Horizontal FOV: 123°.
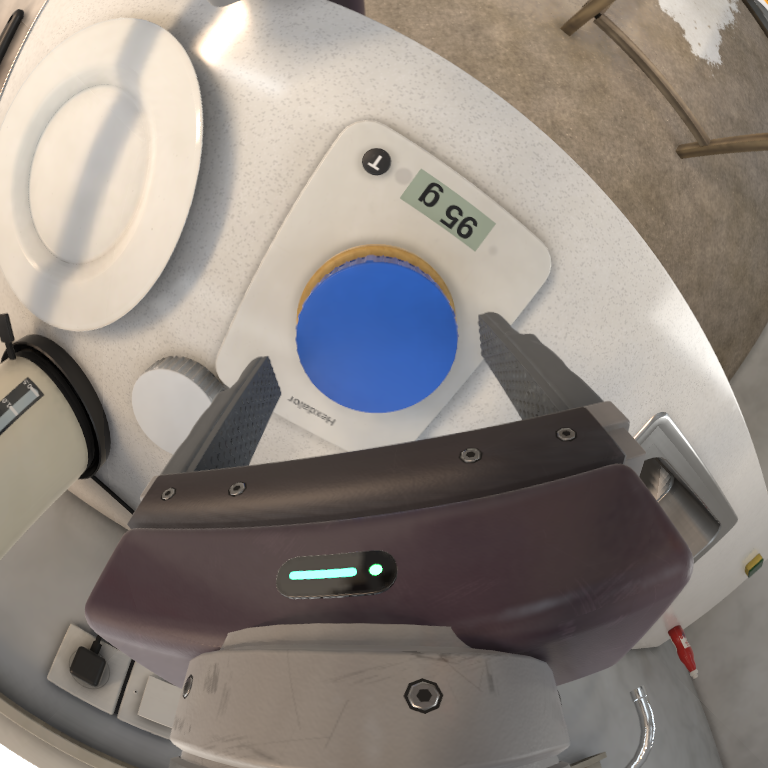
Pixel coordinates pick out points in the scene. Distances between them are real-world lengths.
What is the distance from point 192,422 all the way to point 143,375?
0.189 feet

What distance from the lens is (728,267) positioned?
1.052m

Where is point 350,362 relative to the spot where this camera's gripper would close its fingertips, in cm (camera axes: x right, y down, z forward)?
(-1.4, 0.3, 1.3)

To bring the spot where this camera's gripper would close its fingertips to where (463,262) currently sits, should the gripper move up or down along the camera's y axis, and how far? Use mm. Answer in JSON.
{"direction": "up", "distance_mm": 65}

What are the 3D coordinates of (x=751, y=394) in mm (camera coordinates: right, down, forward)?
(1939, 55, 1174)

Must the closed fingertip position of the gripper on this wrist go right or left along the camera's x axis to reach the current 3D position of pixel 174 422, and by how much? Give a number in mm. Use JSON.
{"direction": "left", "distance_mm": 174}

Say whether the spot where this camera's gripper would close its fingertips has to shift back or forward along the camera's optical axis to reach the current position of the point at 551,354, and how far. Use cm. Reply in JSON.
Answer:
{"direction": "back", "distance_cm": 6.5}

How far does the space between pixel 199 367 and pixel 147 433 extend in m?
0.086

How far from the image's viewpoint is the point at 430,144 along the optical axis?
0.200 m

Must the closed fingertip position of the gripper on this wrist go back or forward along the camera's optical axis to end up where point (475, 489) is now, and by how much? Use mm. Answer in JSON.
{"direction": "back", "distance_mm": 125}

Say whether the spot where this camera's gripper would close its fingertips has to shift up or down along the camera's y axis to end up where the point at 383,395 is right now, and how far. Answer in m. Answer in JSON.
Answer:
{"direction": "down", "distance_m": 0.022}

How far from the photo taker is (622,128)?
2.773 feet

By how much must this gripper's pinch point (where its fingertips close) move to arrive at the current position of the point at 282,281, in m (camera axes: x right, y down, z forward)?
(-0.063, -0.053, 0.041)

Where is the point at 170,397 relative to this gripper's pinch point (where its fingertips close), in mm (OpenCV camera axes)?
(-170, 26, 72)

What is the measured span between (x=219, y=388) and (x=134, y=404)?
3.31 inches

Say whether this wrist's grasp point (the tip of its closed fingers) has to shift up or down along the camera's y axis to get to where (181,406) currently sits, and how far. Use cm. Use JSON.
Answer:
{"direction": "down", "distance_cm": 3.4}

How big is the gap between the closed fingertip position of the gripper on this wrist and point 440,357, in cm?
3.8

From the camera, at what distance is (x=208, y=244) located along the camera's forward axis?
0.746 feet

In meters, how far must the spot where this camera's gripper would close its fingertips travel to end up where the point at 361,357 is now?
0.014

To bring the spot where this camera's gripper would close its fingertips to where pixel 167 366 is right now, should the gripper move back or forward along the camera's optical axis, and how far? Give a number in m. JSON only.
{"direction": "forward", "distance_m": 0.066}
